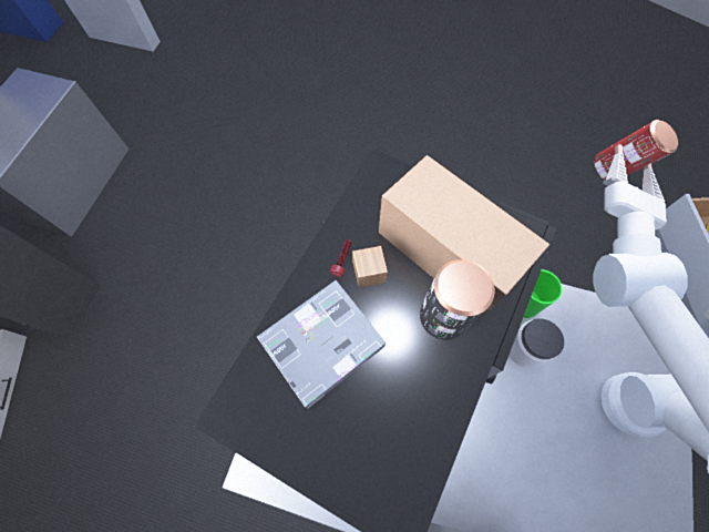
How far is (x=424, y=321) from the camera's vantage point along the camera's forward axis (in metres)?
0.52

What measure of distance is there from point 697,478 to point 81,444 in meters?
2.42

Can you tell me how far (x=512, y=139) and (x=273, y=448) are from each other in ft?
7.10

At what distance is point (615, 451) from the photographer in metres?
0.76

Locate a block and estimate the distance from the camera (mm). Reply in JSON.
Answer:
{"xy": [369, 266], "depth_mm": 536}

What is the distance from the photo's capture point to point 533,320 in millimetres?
768

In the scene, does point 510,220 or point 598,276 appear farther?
point 598,276

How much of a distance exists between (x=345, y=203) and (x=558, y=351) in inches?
19.18

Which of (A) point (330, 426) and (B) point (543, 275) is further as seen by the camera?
(B) point (543, 275)

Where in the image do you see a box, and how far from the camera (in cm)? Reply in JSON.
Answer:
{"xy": [455, 227], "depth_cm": 48.9}

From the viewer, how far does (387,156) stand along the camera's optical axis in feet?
2.15

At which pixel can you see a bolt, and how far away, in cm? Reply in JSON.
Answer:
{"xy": [341, 259], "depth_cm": 56.8}

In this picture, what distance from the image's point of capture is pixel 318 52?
2.47 m

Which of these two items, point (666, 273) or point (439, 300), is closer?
point (439, 300)

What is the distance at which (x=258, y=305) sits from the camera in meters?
1.83

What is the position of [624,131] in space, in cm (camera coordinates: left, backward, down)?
(-148.9, -220.6, -74.3)

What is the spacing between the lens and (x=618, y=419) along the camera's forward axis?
0.76 metres

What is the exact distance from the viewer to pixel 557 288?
0.80m

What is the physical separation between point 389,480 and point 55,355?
1.86 metres

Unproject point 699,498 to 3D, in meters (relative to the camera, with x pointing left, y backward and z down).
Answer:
(-1.303, -1.509, 0.877)
